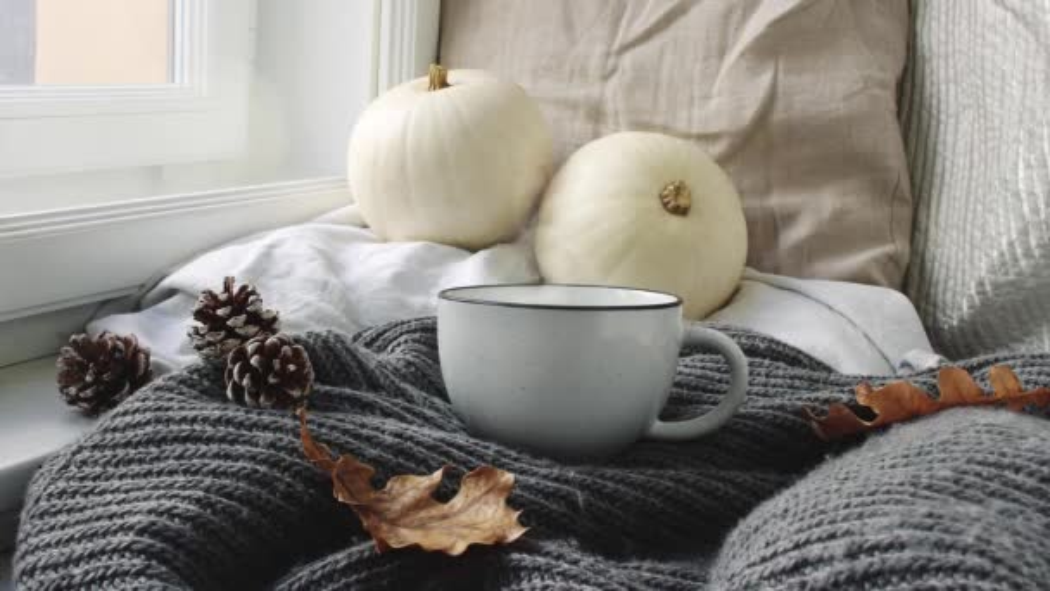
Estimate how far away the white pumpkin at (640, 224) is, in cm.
93.6
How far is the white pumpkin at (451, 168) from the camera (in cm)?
98.3
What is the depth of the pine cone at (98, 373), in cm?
72.1
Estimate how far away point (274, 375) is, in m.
0.605
